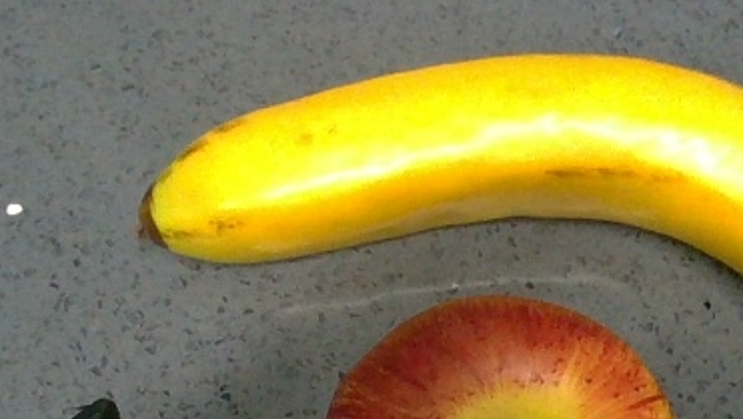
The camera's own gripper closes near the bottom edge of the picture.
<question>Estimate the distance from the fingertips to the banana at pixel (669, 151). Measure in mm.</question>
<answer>113</answer>
